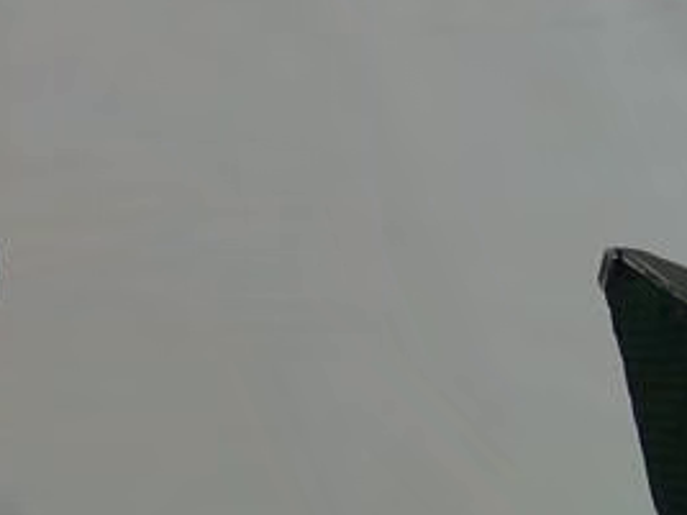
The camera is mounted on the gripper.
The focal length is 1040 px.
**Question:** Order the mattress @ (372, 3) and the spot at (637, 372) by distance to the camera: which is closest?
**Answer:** spot at (637, 372)

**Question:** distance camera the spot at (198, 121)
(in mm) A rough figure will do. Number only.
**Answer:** 340

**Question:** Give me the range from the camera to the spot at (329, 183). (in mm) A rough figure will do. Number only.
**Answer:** 343

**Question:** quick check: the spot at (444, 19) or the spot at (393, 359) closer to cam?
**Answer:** spot at (393, 359)

